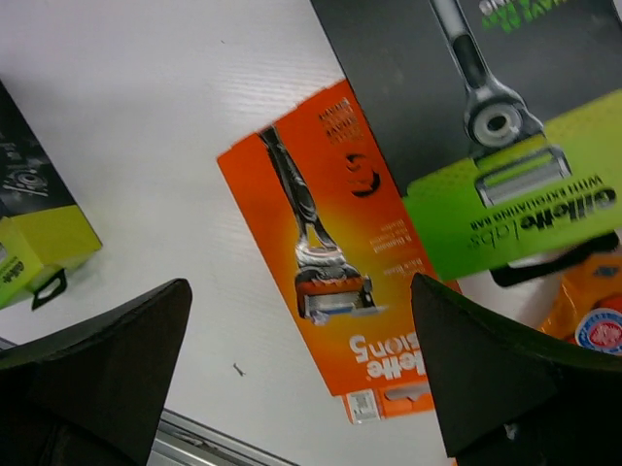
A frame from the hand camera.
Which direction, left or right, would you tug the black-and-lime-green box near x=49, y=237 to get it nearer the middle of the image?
right
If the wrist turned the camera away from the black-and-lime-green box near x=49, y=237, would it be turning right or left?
right
